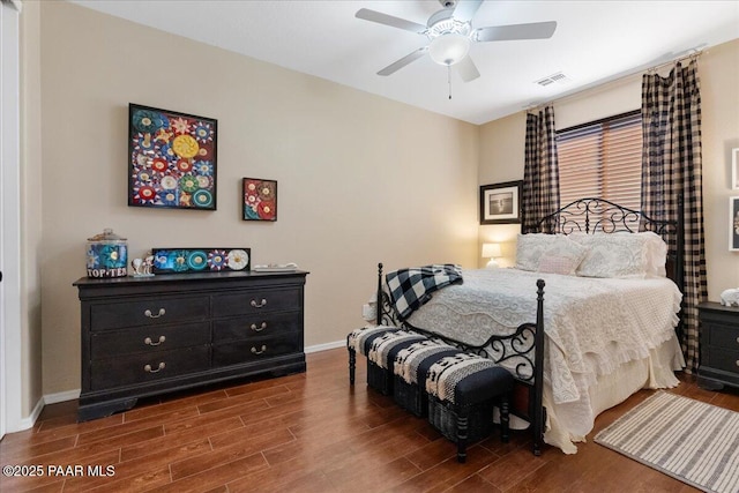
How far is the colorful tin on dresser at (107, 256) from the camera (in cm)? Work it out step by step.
Edges: (106, 228), (106, 278)
True size ≈ 36.5 cm
Size in pixels = 278 - 228 = 50 px
Focal length ≈ 350 px
Depth = focal length × true size / size in pixels = 350 × 36.5 / 50 = 255.5 cm
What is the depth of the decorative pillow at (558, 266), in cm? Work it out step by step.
Edges: (539, 263), (578, 266)
True size ≈ 38.4 cm
Size in pixels = √((578 - 539)² + (266 - 263)²) = 39 px
Depth = focal length × true size / size in pixels = 350 × 38.4 / 39 = 344.6 cm
